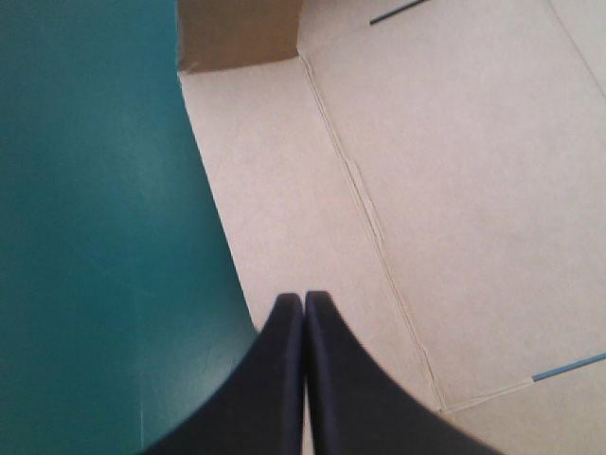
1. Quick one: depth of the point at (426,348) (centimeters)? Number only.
31.3
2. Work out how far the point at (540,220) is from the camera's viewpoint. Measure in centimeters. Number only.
31.1
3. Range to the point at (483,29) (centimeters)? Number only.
34.5
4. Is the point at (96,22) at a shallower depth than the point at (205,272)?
no
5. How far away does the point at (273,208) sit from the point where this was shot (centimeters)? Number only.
32.6
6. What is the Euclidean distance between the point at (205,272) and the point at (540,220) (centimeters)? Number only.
23.8
